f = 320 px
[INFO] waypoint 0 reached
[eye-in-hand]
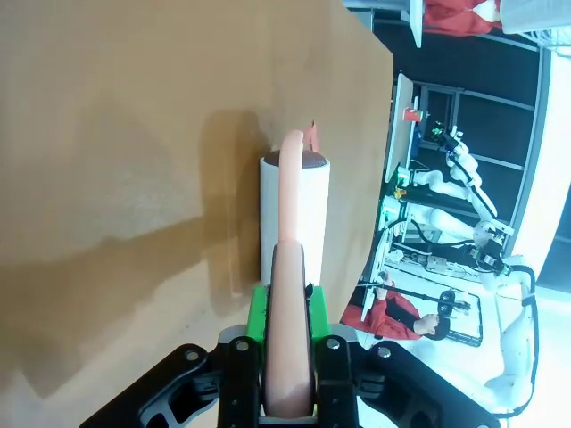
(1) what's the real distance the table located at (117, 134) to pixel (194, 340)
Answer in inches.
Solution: 4.9 in.
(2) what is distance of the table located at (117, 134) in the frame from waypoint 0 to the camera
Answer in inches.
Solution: 4.1 in.
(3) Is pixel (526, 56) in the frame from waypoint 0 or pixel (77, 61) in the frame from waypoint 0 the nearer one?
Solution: Pixel (77, 61) in the frame from waypoint 0.
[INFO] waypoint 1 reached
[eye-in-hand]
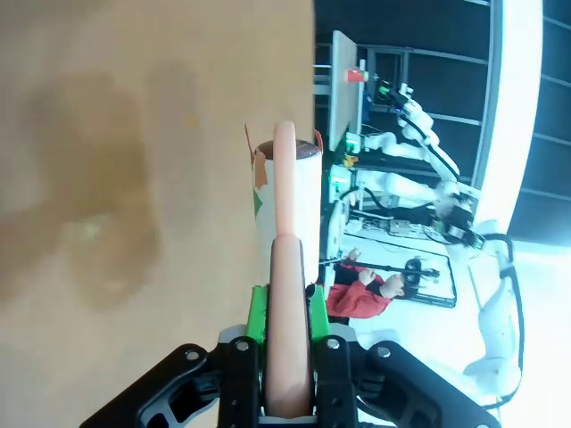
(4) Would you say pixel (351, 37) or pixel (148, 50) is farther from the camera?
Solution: Pixel (351, 37).
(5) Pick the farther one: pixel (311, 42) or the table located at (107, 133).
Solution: Pixel (311, 42).
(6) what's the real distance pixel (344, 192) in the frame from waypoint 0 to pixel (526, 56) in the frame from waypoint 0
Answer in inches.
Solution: 181.1 in.
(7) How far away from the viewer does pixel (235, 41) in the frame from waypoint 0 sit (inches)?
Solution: 6.0 in.
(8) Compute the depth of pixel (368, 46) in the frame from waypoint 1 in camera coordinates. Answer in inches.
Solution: 149.3 in.
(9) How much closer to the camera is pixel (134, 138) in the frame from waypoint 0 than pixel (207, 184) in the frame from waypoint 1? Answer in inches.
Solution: 6.4 in.
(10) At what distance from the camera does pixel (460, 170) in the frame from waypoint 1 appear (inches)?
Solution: 164.1 in.
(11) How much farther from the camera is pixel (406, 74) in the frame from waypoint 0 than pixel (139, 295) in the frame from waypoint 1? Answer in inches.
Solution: 149.0 in.
